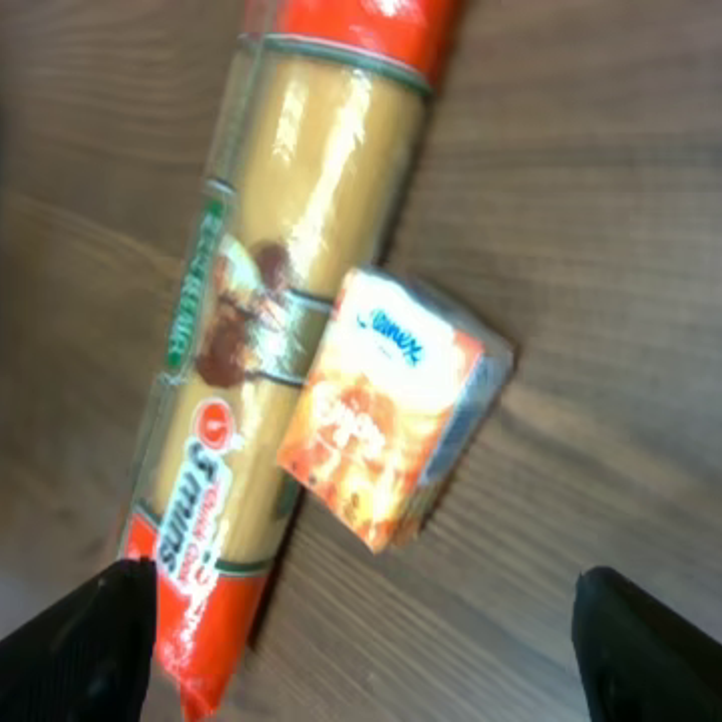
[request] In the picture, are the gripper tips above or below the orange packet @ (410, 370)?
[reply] below
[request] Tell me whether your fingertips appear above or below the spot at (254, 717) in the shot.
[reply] above
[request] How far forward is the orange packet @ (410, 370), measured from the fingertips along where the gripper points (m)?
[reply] 0.097
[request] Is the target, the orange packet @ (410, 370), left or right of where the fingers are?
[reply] right
